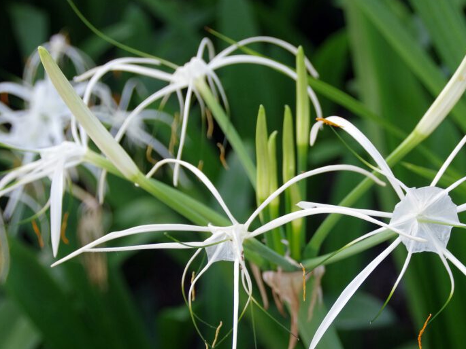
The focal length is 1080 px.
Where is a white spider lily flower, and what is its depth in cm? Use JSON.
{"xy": [228, 237], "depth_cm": 48.9}
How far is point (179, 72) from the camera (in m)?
0.594
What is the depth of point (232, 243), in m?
0.495
